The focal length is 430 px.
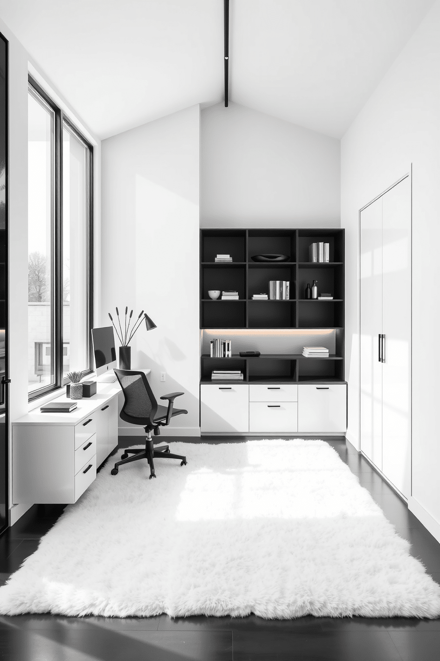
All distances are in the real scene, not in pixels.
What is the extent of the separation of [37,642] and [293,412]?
350 centimetres

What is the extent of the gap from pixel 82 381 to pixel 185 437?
1559 millimetres

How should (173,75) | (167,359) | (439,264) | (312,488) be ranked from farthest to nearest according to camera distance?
(167,359) → (173,75) → (312,488) → (439,264)

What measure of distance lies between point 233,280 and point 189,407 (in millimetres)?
1608

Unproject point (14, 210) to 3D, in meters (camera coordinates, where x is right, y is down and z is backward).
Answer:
(-1.36, -0.79, -2.85)

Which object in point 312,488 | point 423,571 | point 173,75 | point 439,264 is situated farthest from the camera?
point 173,75

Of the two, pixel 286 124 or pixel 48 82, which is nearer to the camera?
pixel 48 82

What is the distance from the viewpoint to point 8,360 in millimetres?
2779

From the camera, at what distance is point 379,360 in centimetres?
378

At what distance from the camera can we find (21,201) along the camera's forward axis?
2934 millimetres

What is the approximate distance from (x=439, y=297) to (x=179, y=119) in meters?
3.66

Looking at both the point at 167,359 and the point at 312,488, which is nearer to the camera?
the point at 312,488

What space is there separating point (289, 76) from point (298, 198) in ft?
4.50

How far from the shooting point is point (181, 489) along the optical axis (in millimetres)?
3332

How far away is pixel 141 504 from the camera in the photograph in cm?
307

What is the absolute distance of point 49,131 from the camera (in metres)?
3.81

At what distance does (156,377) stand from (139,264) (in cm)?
131

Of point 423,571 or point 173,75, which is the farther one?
point 173,75

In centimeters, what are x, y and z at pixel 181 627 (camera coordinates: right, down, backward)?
(-17, 130, -189)

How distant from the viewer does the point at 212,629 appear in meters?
1.88

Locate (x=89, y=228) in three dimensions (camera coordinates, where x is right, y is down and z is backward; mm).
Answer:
(-1456, -1138, -4812)

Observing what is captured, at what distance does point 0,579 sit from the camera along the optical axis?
2.21 m

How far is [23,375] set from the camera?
9.78 ft
